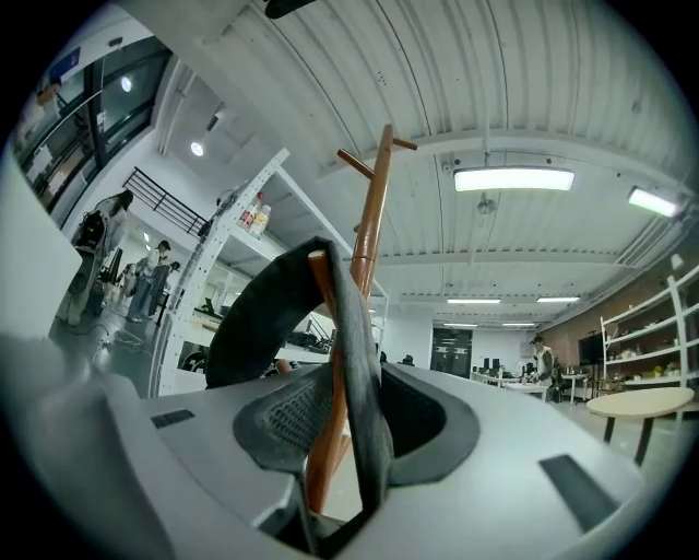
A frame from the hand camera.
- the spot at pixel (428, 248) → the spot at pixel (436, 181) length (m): 1.34
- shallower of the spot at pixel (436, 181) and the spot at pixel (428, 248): spot at pixel (436, 181)
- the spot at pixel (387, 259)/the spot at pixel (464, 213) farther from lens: spot at pixel (387, 259)
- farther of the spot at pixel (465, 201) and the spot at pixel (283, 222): spot at pixel (465, 201)
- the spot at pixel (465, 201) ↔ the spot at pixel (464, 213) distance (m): 0.21
